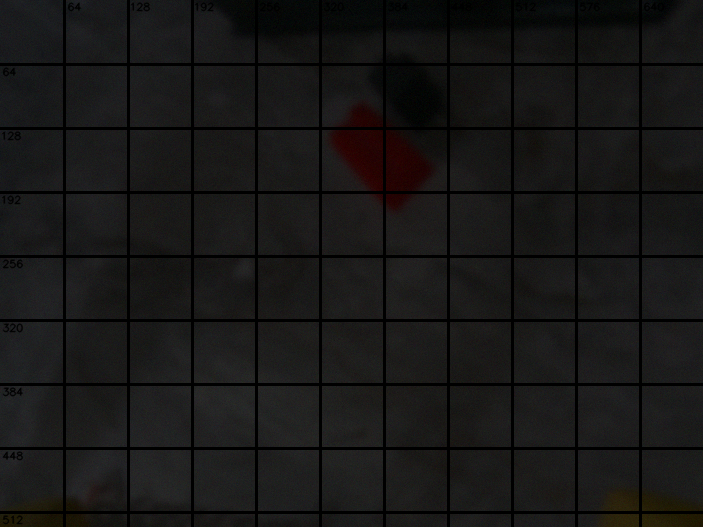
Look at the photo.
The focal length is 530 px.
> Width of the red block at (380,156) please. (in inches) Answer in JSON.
{"result_in": 1.2}
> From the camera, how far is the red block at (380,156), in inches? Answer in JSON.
{"result_in": 11.1}
